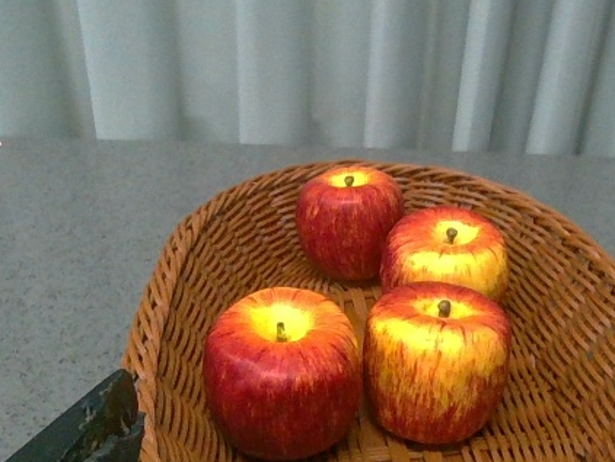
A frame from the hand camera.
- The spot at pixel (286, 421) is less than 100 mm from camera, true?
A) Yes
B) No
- B) No
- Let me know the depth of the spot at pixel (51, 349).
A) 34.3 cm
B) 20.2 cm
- A) 34.3 cm
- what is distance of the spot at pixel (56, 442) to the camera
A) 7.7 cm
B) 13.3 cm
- A) 7.7 cm
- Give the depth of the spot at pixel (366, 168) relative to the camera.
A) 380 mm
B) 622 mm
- A) 380 mm
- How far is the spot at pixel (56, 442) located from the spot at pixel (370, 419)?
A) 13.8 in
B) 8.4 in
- B) 8.4 in
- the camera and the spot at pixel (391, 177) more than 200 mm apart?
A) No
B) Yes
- B) Yes
